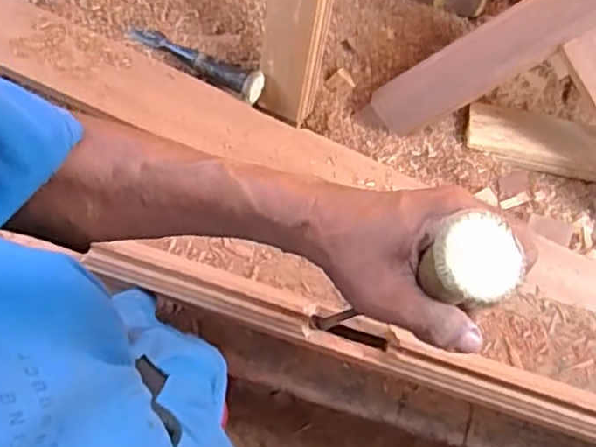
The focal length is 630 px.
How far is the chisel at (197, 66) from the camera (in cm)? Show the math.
Edge pixels: (130, 29), (260, 98)
Actual size ≈ 21.6 cm
Apparent size = √((260 - 130)² + (98 - 29)²) = 147 px
Distance = focal length · actual size / apparent size = 630 · 21.6 / 147 = 92.6 cm
